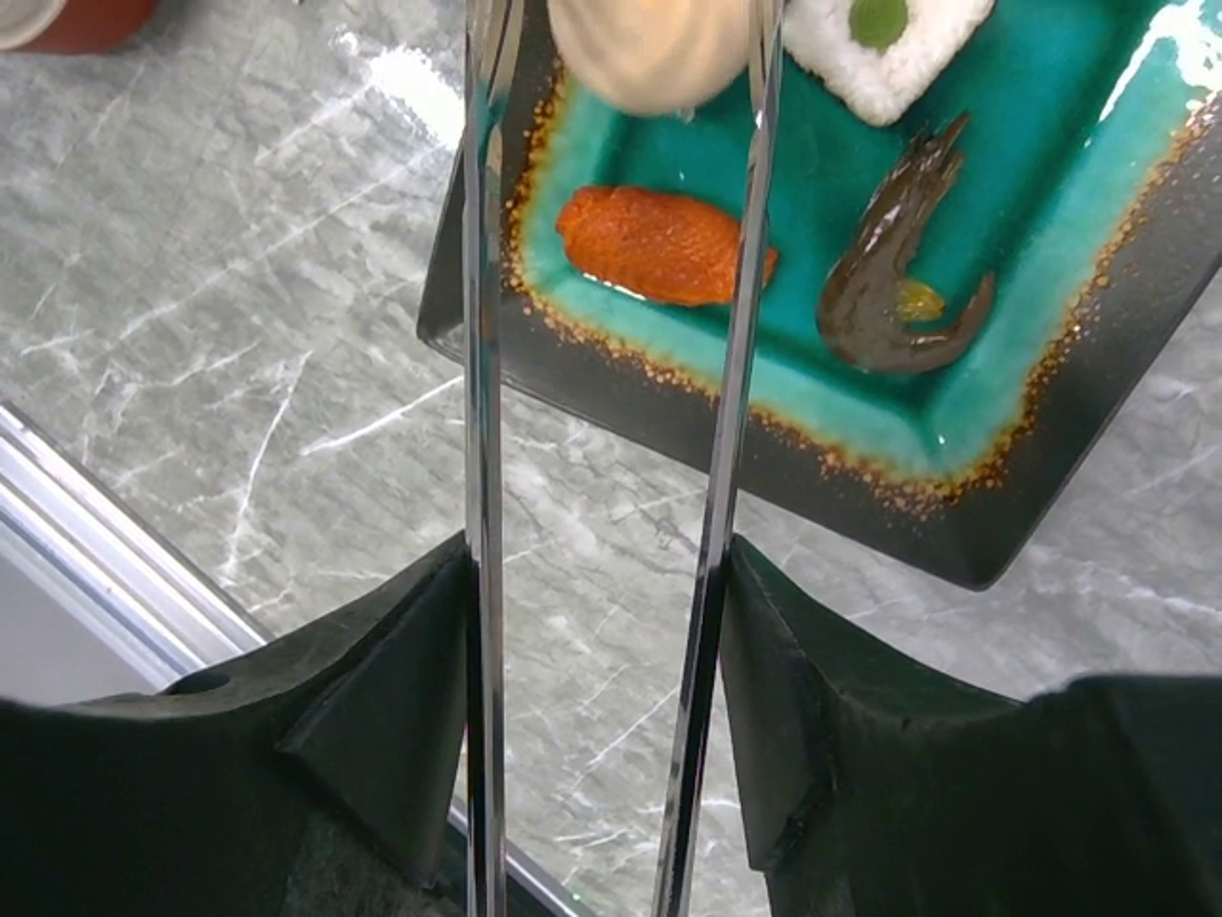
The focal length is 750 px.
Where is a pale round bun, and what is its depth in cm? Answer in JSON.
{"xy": [646, 56], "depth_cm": 18.7}
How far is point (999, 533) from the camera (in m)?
0.231
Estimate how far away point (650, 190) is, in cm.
22.5
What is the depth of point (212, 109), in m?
0.276
